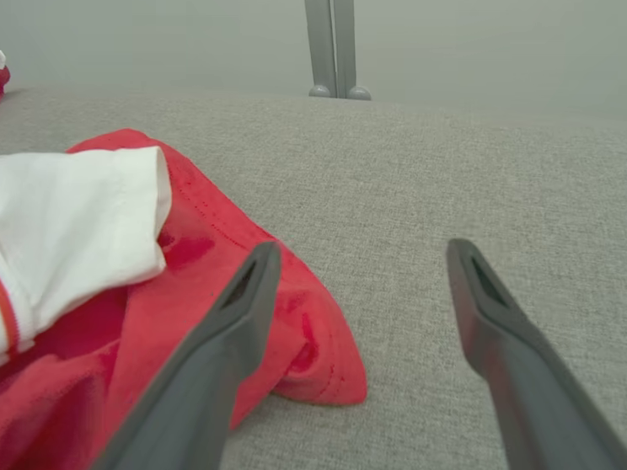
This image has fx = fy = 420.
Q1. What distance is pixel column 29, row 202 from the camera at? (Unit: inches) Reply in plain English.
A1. The image puts pixel column 29, row 202 at a depth of 6.4 inches.

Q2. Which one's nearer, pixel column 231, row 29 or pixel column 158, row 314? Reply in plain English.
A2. Checking pixel column 231, row 29 against pixel column 158, row 314, the one with less depth is pixel column 158, row 314.

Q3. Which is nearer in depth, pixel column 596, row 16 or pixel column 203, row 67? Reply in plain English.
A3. In the depth comparison of pixel column 596, row 16 and pixel column 203, row 67, the closer one is pixel column 596, row 16.

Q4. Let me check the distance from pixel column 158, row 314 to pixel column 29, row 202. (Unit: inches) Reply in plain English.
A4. The direct distance between pixel column 158, row 314 and pixel column 29, row 202 works out to 2.6 inches.

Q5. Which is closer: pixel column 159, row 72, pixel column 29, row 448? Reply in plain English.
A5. Comparing pixel column 159, row 72 and pixel column 29, row 448, the smaller distance from the camera belongs to pixel column 29, row 448.

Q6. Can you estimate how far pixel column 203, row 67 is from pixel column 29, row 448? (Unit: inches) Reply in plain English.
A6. As the crow flies, pixel column 29, row 448 to pixel column 203, row 67 is 27.7 inches.

